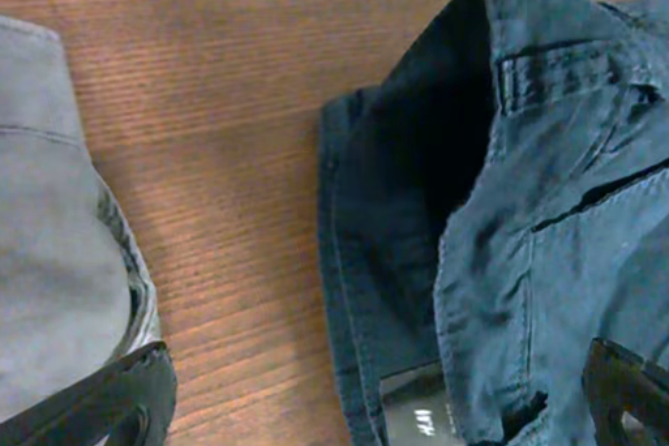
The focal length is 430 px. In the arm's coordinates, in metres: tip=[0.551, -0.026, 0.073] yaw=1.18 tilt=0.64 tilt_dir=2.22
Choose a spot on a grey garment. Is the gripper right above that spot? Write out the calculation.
Grey garment: at (60, 303)
Going straight down, the gripper lands at: (309, 312)
Error right in the picture: about -0.080 m
Error up in the picture: about 0.008 m
Picture right, in the arm's axes = (cos(yaw), sin(yaw)) = (cos(1.18), sin(1.18)) = (0.381, 0.925)
Picture up, in the arm's axes = (-sin(yaw), cos(yaw)) = (-0.925, 0.381)
Move = error right * picture right + error up * picture up = -0.080 * (0.381, 0.925) + 0.008 * (-0.925, 0.381) = (-0.038, -0.071) m
Goal = tip + move = (0.551, -0.026) + (-0.038, -0.071) = (0.513, -0.097) m
Distance to move = sqrt((-0.038)^2 + (-0.071)^2) = 0.081 m
Lined up (within 0.02 m)? 0.081 >= 0.02, so no
